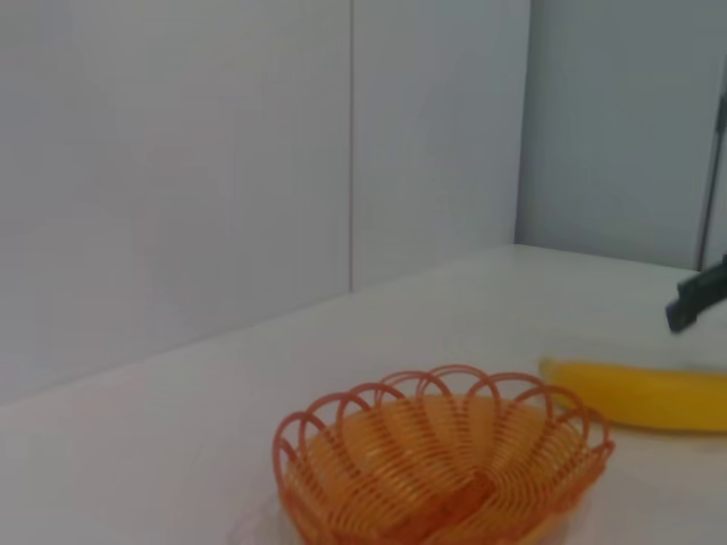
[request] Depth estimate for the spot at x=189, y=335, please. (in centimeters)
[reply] It's about 56.2 cm away.
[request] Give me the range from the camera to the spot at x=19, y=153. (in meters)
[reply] 0.428 m from the camera.
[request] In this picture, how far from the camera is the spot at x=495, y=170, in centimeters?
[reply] 89.2 cm, roughly.
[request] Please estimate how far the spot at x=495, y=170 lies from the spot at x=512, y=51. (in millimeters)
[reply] roughly 146 mm
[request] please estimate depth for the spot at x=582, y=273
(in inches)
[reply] Estimated at 31.9 in.
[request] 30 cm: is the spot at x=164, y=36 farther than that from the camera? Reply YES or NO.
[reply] YES
